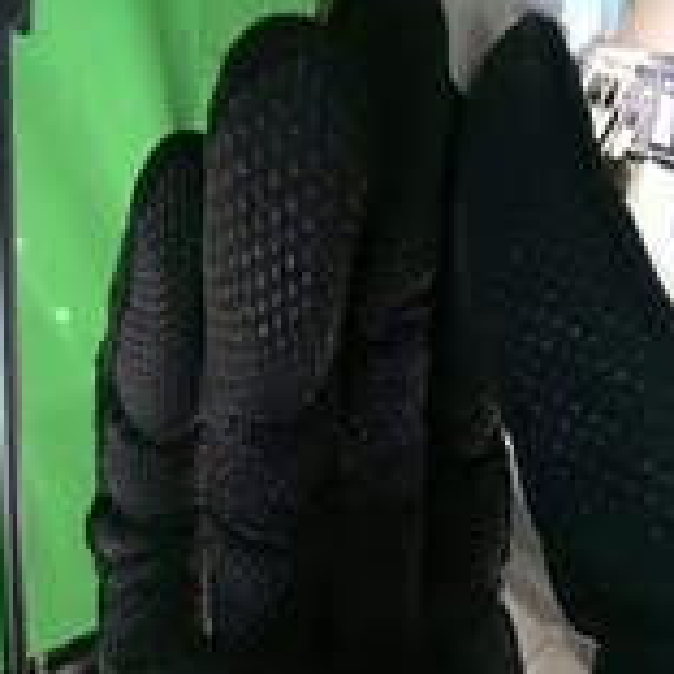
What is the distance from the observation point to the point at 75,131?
105.6 cm

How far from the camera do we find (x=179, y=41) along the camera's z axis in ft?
3.895

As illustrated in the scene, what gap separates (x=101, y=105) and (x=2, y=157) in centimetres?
86.0

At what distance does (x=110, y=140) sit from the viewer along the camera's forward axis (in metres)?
1.114

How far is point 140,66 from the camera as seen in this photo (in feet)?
3.727

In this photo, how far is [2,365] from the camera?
1.102 feet

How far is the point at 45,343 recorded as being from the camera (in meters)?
1.091

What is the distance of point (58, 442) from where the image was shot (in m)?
1.153

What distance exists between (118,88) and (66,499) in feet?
1.949

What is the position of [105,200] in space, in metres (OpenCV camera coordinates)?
(-0.553, -0.183, 1.134)

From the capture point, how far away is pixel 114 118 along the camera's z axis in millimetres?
1114

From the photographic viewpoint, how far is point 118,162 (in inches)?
44.84

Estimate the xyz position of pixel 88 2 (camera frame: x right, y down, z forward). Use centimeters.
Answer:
(-53.5, -40.6, 102.5)

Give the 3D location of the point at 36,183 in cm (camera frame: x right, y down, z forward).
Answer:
(-65.0, -18.8, 101.4)
